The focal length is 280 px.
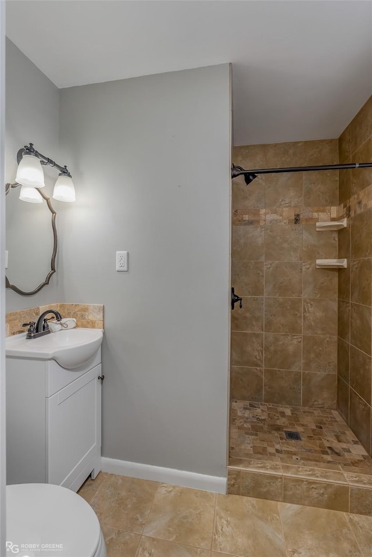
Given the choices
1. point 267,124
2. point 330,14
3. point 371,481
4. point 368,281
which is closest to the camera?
point 330,14

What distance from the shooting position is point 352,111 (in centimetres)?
207

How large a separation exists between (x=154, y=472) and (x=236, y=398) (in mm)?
1143

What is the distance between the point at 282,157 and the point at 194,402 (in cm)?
220

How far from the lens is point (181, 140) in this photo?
1668 millimetres

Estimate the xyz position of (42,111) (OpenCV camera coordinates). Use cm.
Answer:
(-87, -101, 172)

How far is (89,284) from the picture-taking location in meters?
1.83

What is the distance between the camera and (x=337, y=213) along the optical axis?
8.09 feet

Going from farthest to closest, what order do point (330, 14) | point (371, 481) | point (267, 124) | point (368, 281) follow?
1. point (267, 124)
2. point (368, 281)
3. point (371, 481)
4. point (330, 14)

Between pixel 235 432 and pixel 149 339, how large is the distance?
994mm

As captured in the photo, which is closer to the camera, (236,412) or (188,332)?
(188,332)

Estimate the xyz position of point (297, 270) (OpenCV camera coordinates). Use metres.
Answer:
(1.00, -0.08, 2.54)

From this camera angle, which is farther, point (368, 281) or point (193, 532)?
point (368, 281)

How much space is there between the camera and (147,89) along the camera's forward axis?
5.63 feet

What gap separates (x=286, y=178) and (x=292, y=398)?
1972mm

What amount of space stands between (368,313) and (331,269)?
670 mm

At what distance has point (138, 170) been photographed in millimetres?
1730

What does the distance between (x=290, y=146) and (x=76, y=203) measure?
1.94m

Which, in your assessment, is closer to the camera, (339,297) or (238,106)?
(238,106)

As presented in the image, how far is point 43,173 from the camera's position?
1755 mm

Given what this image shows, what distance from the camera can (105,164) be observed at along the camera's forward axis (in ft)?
5.84

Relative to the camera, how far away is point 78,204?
72.2 inches

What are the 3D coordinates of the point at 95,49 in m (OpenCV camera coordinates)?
(-0.48, -1.22, 1.51)
